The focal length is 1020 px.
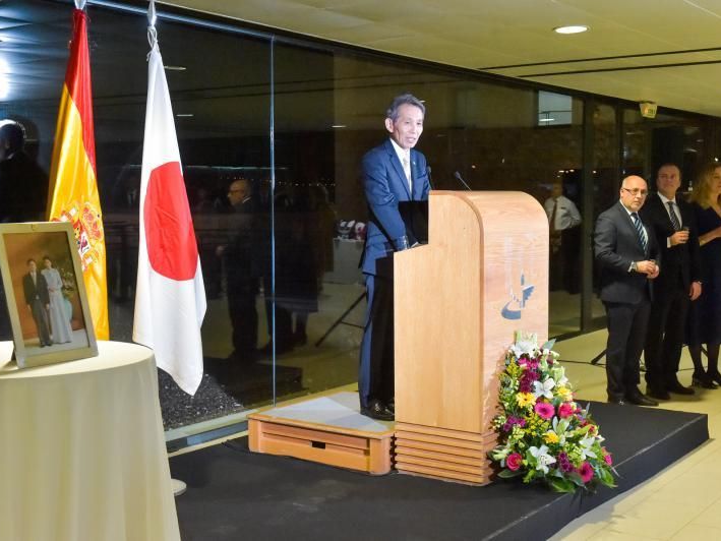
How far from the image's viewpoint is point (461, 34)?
6.67 metres

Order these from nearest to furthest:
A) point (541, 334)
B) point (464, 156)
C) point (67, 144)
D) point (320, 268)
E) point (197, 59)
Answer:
point (67, 144) < point (541, 334) < point (197, 59) < point (320, 268) < point (464, 156)

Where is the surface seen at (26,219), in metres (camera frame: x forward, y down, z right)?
(4.94, -0.25, -1.62)

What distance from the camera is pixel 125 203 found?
18.2 ft

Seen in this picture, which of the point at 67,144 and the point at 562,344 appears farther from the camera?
the point at 562,344

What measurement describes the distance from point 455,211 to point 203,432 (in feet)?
7.61

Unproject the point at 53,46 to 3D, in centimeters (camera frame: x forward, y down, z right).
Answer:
(502, -111, -151)

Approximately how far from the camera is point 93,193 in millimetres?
4075

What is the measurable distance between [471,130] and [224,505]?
5.27 m

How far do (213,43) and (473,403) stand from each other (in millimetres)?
2907

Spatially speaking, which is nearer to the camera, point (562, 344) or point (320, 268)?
point (320, 268)

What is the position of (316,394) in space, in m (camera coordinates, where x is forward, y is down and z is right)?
(7.10, 0.86, -0.30)

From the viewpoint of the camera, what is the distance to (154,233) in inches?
172

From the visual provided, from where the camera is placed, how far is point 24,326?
2.38 m

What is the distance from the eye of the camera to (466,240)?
14.4 feet

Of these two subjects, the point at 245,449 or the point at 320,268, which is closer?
the point at 245,449

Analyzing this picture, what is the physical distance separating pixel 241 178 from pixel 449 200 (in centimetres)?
227

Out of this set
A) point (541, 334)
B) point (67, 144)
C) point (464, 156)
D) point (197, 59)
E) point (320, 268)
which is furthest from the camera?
point (464, 156)

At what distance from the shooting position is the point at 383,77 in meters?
7.57

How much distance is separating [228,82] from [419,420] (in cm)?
267

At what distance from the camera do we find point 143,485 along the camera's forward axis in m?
2.40

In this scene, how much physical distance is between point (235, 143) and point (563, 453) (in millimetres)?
2989

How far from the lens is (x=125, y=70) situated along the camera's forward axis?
5.47 meters
